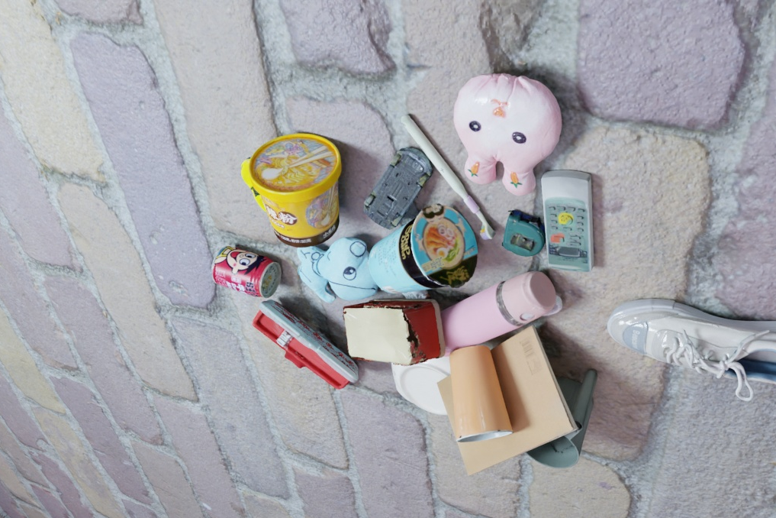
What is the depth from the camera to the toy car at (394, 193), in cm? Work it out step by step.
Edge pixels: (424, 153), (377, 223)
True span across the line of sight: about 10.9 cm
Apparent span = sqrt((424 - 377)^2 + (223 - 153)^2) = 84 px
Focal length: about 700 px
Depth = focal length * true span / apparent span = 700 * 10.9 / 84 = 90.8 cm
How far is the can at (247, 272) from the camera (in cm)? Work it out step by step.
Edge pixels: (213, 261), (279, 283)
True span across the line of sight: about 11.3 cm
Apparent span = sqrt((279 - 213)^2 + (283 - 261)^2) = 70 px
Depth = focal length * true span / apparent span = 700 * 11.3 / 70 = 113.0 cm
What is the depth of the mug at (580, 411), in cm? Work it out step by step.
Edge pixels: (589, 369), (549, 466)
True span across the line of sight: about 14.8 cm
Apparent span = sqrt((589 - 549)^2 + (466 - 369)^2) = 105 px
Depth = focal length * true span / apparent span = 700 * 14.8 / 105 = 98.7 cm
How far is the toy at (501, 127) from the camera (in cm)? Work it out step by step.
Edge pixels: (514, 75), (515, 195)
True span across the line of sight: about 13.5 cm
Apparent span = sqrt((515 - 514)^2 + (195 - 75)^2) = 120 px
Depth = focal length * true span / apparent span = 700 * 13.5 / 120 = 78.8 cm
